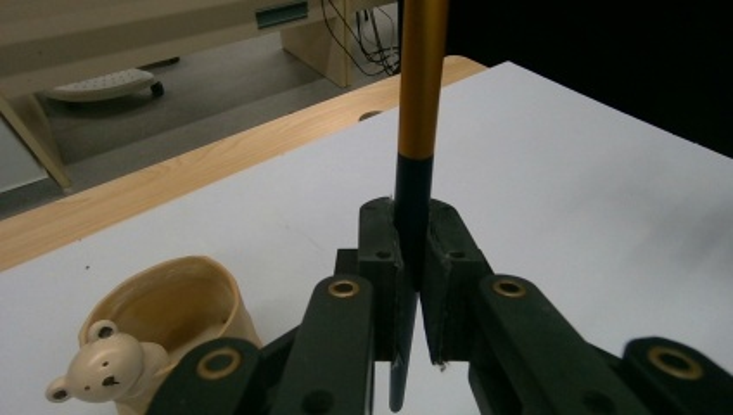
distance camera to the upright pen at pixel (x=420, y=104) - 2.9 in
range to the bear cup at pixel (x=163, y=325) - 9.2 in
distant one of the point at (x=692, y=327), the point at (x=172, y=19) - the point at (x=172, y=19)
